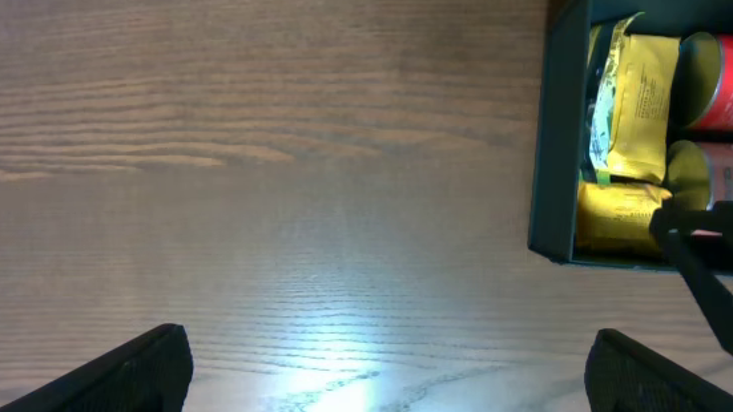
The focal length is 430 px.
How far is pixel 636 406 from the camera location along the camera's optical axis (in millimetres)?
76

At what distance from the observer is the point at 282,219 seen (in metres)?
0.369

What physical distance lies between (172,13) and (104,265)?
22.7 cm

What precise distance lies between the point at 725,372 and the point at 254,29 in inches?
18.81

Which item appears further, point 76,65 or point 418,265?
point 76,65

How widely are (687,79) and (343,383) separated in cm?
35.6

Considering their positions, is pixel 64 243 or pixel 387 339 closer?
pixel 387 339

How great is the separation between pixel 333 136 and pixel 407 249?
0.370ft

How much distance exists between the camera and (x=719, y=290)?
0.640ft

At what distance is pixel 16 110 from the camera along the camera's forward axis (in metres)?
0.392

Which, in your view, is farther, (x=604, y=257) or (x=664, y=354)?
(x=664, y=354)

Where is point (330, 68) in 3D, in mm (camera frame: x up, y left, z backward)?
(116, 30, -362)

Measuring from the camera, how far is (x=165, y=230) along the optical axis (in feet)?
1.246

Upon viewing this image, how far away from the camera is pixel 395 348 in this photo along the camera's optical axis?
36.1 cm

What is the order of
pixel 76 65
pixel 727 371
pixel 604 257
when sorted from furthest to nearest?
1. pixel 76 65
2. pixel 727 371
3. pixel 604 257

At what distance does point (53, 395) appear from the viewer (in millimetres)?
65

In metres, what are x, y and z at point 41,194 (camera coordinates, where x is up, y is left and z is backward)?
(0.010, 0.287, -0.391)

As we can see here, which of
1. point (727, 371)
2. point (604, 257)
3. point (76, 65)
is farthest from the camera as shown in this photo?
point (76, 65)

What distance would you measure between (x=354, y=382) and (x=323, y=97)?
0.240m

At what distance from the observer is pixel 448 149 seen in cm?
35.3

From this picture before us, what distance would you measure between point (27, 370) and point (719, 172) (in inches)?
22.44

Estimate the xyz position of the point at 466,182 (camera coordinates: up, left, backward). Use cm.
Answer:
(1.9, -8.2, -35.2)

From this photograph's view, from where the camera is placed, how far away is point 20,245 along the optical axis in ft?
1.294
